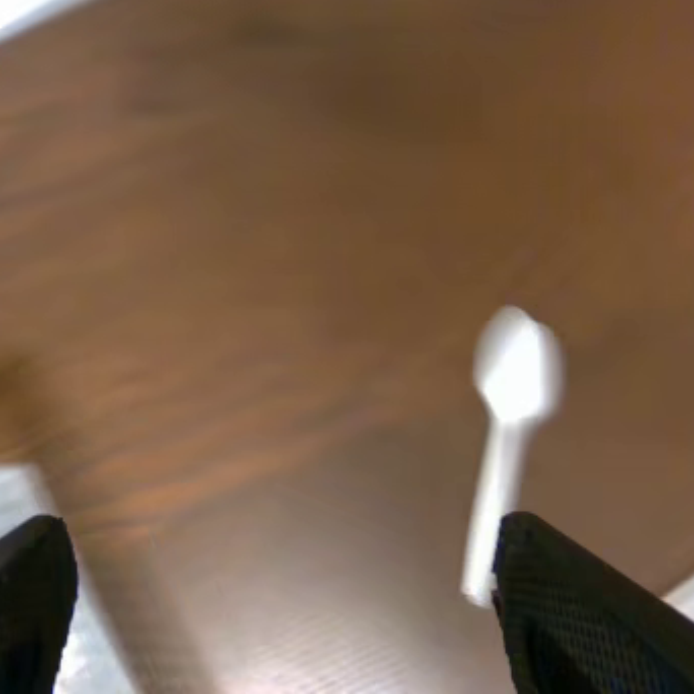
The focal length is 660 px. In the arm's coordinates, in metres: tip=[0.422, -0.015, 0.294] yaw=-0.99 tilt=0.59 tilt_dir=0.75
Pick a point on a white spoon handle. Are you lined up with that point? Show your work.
White spoon handle: pixel (506, 451)
Going straight down, the gripper lands at: (330, 460)
Offset right in the picture: about 0.103 m
Offset up in the picture: about 0.005 m
Picture right, in the arm's axes = (cos(yaw), sin(yaw)) = (cos(-0.99), sin(-0.99)) = (0.549, -0.836)
Picture up, in the arm's axes = (-sin(yaw), cos(yaw)) = (0.836, 0.549)
Move = offset right * picture right + offset up * picture up = 0.103 * (0.549, -0.836) + 0.005 * (0.836, 0.549) = (0.061, -0.083) m
Target = tip + move = (0.422, -0.015) + (0.061, -0.083) = (0.483, -0.098) m
Length of the move = sqrt(0.061^2 + (-0.083)^2) = 0.103 m
Lined up (within 0.02 m)? 0.103 >= 0.02, so no
